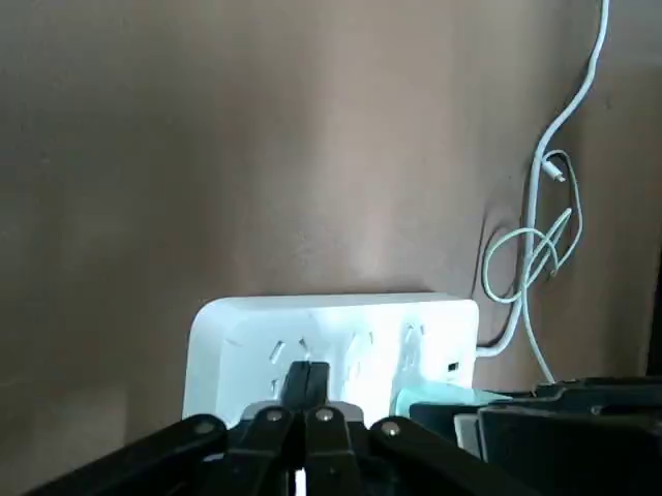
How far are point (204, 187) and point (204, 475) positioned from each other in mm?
105

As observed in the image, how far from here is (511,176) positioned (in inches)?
13.55

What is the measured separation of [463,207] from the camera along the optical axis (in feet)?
0.965

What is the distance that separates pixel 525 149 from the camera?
1.186 ft

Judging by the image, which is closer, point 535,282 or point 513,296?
point 513,296

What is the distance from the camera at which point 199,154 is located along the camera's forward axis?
15.5cm

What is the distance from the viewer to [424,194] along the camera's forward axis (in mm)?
259

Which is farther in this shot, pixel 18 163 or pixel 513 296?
pixel 513 296

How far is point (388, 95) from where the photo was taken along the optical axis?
0.227 m

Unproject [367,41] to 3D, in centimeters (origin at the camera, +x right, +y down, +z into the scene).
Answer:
(1.9, -11.3, 21.3)

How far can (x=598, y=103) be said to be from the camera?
0.495m

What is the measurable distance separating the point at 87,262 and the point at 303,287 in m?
0.094

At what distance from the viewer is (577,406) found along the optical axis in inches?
6.59

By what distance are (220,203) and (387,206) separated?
0.347ft

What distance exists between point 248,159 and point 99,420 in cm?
11.2

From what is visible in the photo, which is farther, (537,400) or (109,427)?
(537,400)

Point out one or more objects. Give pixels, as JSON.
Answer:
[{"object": "thin looped cable", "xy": [533, 253]}]

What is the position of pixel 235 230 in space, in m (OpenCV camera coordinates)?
(-0.041, -0.010, 0.168)
